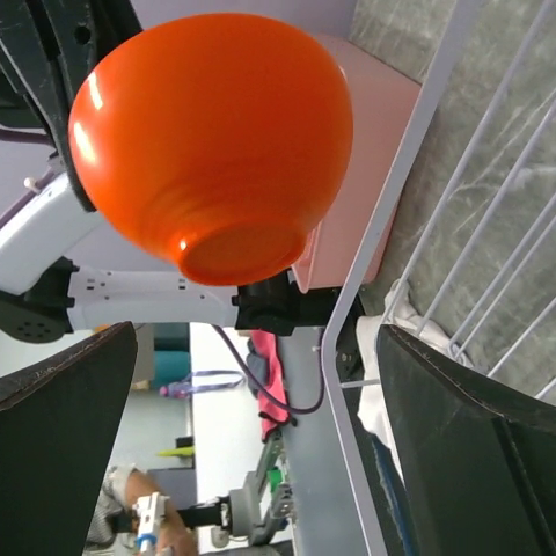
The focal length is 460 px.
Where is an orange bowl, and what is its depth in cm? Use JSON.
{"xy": [211, 124], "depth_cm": 13.6}
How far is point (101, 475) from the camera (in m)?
0.119
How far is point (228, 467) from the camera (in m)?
2.399
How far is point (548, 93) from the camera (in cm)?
27.6
